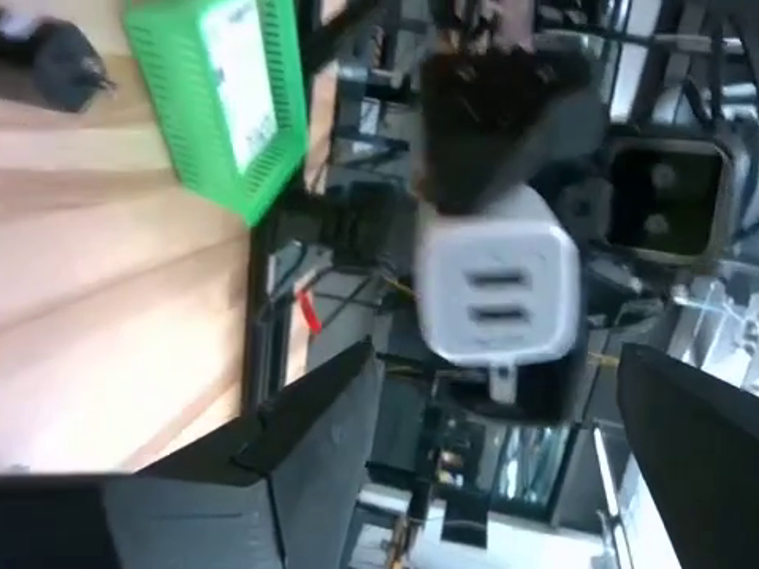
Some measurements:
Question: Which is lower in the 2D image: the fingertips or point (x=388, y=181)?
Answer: The fingertips.

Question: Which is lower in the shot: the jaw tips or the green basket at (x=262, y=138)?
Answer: The jaw tips.

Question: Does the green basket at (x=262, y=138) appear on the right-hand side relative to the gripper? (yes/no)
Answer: No.

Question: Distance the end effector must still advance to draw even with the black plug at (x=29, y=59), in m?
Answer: 0.133 m.

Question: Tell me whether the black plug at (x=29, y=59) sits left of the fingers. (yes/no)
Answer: Yes.

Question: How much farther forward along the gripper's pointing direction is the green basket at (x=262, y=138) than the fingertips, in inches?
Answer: 12.7 in.

